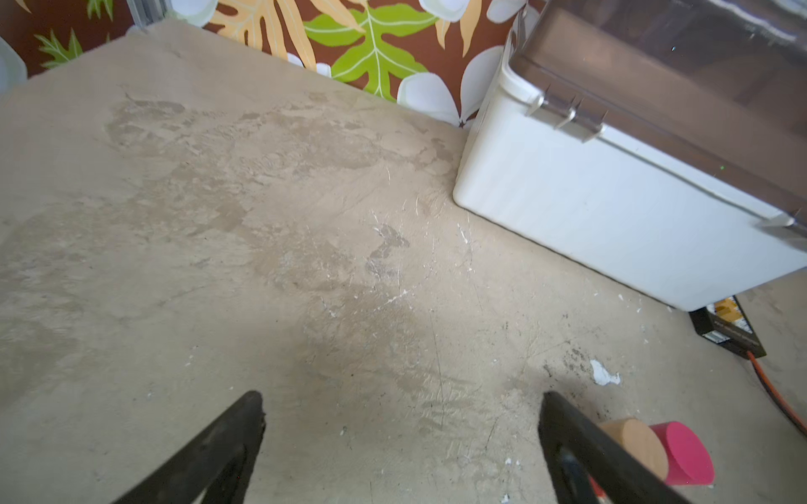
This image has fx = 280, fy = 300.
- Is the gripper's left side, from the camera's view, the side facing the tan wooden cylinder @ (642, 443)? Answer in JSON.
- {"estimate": "no"}
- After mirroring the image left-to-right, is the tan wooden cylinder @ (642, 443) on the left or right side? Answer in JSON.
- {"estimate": "left"}
